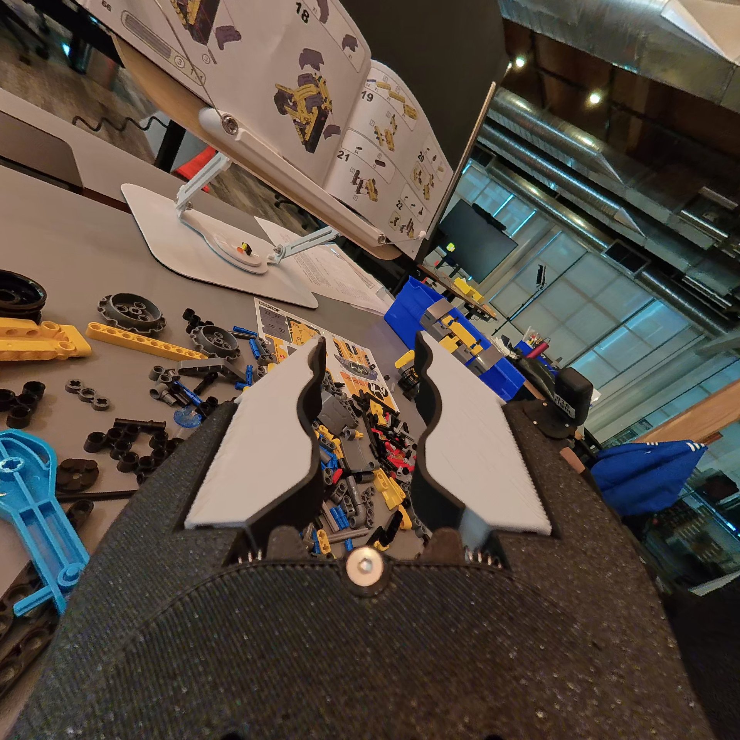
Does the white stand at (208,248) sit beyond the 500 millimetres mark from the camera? No.
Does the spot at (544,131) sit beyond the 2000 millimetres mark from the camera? Yes.
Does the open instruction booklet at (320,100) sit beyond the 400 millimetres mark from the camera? No.
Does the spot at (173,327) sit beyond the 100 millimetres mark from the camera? Yes.
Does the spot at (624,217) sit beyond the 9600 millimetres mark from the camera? No.
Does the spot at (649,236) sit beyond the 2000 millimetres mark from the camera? Yes.
